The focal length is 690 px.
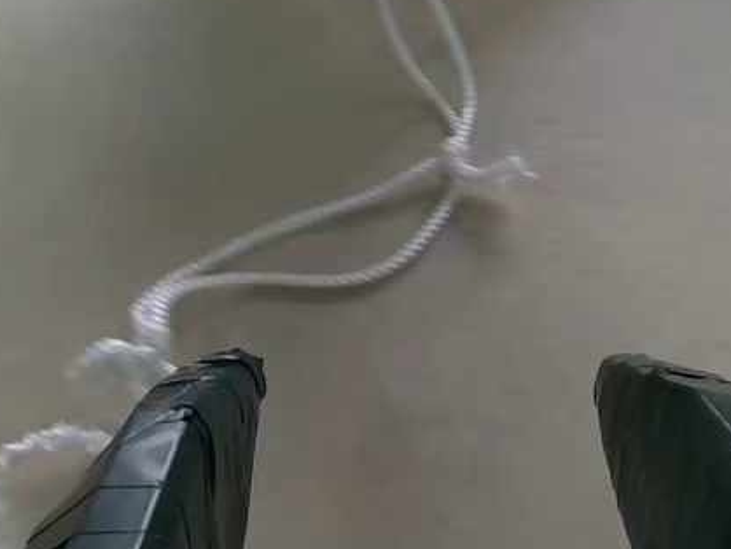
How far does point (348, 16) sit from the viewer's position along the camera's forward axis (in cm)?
20.2

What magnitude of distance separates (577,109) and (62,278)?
0.129m

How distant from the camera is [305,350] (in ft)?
0.459

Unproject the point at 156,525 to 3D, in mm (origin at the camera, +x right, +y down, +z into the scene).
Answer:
(-18, 22, 59)

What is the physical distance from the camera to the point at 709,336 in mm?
133

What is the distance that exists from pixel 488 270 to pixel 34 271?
103 millimetres

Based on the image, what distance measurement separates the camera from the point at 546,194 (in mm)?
158

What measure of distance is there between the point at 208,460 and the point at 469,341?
3.04 inches

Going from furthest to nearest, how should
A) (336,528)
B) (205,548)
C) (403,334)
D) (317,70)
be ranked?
(317,70), (403,334), (336,528), (205,548)

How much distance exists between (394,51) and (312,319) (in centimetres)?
8.6

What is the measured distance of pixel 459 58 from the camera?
0.612 ft

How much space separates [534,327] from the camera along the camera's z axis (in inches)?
5.50

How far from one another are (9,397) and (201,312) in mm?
43

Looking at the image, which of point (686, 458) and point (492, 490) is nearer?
point (686, 458)

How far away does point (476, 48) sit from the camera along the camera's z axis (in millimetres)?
188

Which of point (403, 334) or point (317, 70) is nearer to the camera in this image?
point (403, 334)

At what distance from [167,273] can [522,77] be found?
0.333 ft

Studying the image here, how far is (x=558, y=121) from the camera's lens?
0.557 feet

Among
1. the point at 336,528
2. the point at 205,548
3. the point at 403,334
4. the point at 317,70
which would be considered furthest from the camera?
the point at 317,70

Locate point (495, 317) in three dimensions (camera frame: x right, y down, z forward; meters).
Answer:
(0.027, 0.009, 0.142)

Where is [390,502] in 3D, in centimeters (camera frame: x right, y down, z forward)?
(0.4, 3.9, 11.5)

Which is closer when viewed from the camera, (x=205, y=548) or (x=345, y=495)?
(x=205, y=548)

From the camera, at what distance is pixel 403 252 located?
0.153 meters
